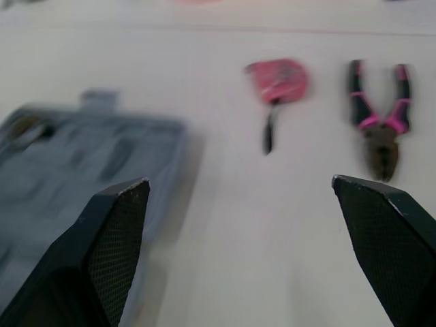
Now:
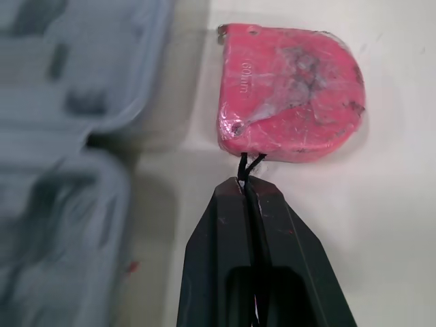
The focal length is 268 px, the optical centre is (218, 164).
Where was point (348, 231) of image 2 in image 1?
[257, 309]
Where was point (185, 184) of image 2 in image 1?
[175, 274]
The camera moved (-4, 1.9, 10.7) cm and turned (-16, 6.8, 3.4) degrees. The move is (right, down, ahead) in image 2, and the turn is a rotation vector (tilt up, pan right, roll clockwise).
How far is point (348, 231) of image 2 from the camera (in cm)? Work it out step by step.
Same point in image 1: (257, 309)
Lens distortion: small
With the camera's turn undone = (257, 309) rotated by (16, -6.8, -3.4) degrees = (228, 221)
Shift in x = 228 - 348 = -120 px
Pixels from centre = 228 - 218 = 10 px
Depth = (focal length * move right - pixels from centre * move ahead) / shift = (268 * (-4) - 10 * 10.7) / (-120) = (-1072 - 107) / (-120) = -1179 / (-120) = 9.8 cm
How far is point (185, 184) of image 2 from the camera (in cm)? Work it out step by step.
Same point in image 1: (175, 274)
Lens distortion: small
With the camera's turn undone = (175, 274) rotated by (16, -6.8, -3.4) degrees = (150, 198)
Shift in x = 150 - 185 = -35 px
Pixels from centre = 150 - 218 = -68 px
Depth = (focal length * move right - pixels from centre * move ahead) / shift = (268 * (-4) - (-68) * 10.7) / (-35) = (-1072 - (-727.6)) / (-35) = -344.4 / (-35) = 9.8 cm
